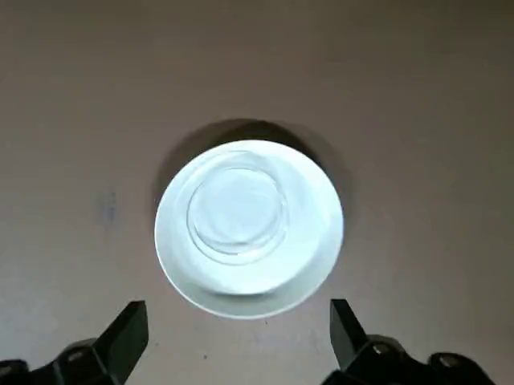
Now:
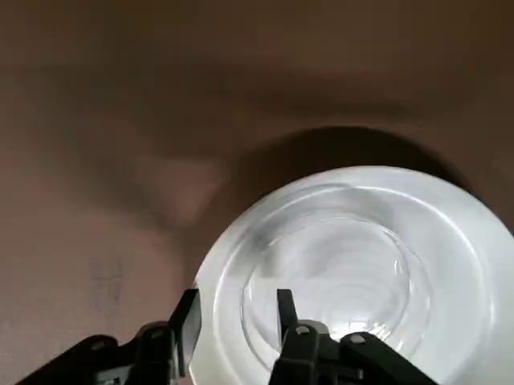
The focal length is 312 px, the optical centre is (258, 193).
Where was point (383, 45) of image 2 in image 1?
[264, 76]
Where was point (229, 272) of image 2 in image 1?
[180, 197]
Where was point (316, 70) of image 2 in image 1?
[228, 88]
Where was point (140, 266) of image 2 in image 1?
[127, 195]
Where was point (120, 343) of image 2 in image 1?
[113, 242]
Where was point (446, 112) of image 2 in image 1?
[298, 113]
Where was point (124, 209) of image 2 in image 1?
[118, 161]
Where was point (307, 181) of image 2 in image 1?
[222, 148]
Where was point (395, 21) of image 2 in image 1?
[270, 63]
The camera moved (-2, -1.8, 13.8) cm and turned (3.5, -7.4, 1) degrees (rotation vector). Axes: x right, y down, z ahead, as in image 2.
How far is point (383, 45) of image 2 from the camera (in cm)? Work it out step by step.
Same point in image 1: (264, 76)
Lens distortion: small
With the camera's turn undone = (264, 76) rotated by (-3.5, 7.4, -1) degrees = (302, 96)
Disparity in x = 302 - 383 = -81 px
Pixels from centre = 302 - 258 = 44 px
Depth = (focal length * move right - pixels from centre * move ahead) / disparity = (312 * (-2) - 44 * 13.8) / (-81) = (-624 - 607.2) / (-81) = -1231.2 / (-81) = 15.2 cm
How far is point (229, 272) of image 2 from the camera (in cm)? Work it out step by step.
Same point in image 1: (180, 197)
Lens distortion: small
With the camera's turn undone = (180, 197) rotated by (-3.5, 7.4, -1) degrees = (222, 217)
Disparity in y = 217 - 272 = -55 px
Pixels from centre = 217 - 193 = 24 px
Depth = (focal length * move down - pixels from centre * move ahead) / disparity = (312 * (-1.8) - 24 * 13.8) / (-55) = (-561.6 - 331.2) / (-55) = -892.8 / (-55) = 16.2 cm
